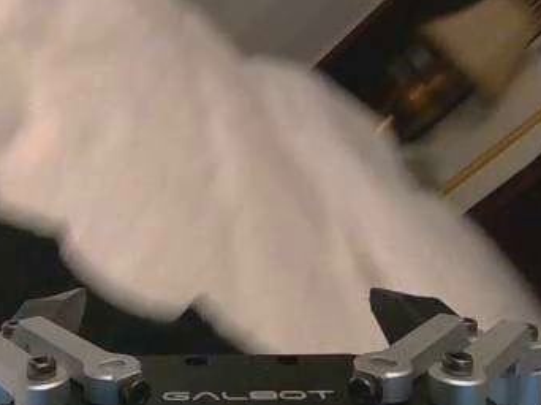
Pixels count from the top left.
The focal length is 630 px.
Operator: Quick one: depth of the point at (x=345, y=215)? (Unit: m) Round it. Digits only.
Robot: 1.21
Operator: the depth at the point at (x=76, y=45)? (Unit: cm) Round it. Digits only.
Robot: 76
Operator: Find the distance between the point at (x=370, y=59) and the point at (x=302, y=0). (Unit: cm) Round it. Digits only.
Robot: 52
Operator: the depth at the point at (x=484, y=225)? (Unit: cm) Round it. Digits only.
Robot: 232
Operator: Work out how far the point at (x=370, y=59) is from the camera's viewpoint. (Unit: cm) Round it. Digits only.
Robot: 362
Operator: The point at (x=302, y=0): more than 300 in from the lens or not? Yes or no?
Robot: no
